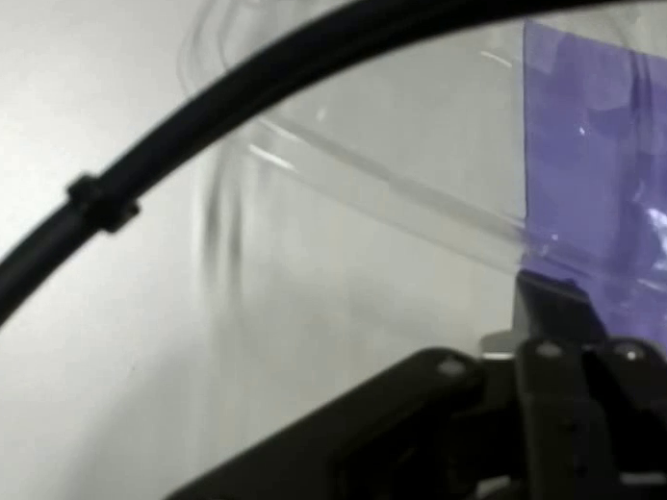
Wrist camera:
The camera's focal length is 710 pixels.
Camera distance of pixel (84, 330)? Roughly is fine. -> 192 mm.
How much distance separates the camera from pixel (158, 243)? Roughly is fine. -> 202 mm.
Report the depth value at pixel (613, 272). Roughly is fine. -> 239 mm.
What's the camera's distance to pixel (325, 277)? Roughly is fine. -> 212 mm.
